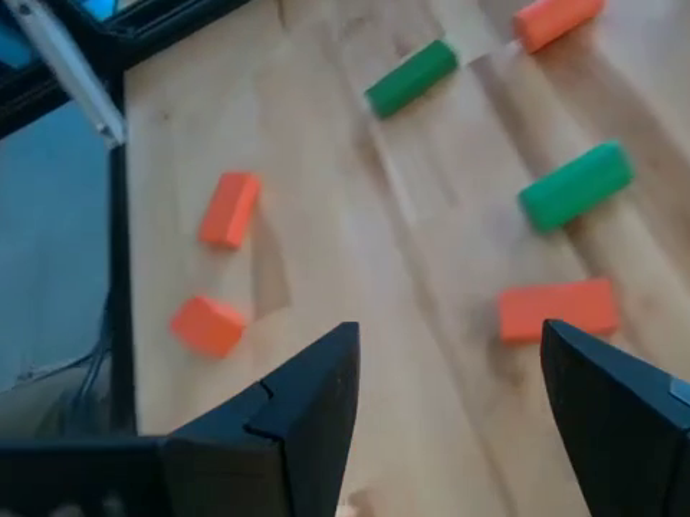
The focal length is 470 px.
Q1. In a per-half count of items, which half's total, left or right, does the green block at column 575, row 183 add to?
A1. right

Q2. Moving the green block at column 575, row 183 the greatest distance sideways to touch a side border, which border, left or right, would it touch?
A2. left

